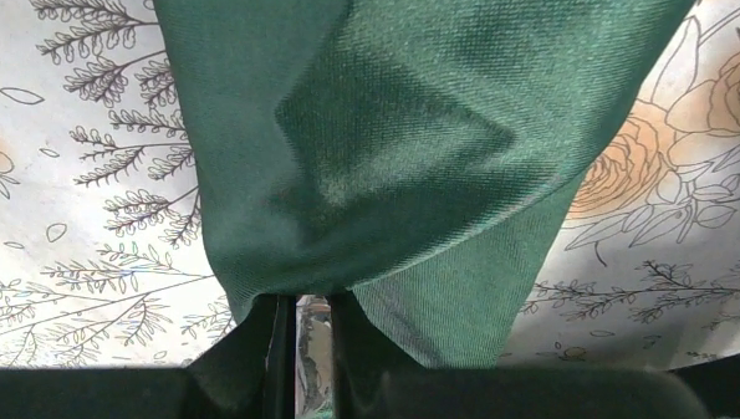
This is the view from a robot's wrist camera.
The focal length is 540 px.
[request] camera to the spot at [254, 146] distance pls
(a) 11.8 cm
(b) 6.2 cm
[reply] (a) 11.8 cm
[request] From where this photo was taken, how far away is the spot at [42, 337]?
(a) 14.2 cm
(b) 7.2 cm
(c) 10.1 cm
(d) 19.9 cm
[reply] (d) 19.9 cm
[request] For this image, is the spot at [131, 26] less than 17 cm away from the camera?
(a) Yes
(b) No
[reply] (a) Yes
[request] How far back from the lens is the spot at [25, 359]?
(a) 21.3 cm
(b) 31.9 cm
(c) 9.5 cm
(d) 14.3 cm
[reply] (a) 21.3 cm
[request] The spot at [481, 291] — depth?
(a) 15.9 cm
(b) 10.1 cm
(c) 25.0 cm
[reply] (a) 15.9 cm
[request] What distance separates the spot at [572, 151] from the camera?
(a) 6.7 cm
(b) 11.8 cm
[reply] (b) 11.8 cm
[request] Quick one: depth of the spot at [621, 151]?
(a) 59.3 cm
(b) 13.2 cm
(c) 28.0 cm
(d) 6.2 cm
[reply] (b) 13.2 cm
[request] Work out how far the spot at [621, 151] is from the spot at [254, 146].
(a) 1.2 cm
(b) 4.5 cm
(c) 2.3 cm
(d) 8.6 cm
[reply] (d) 8.6 cm
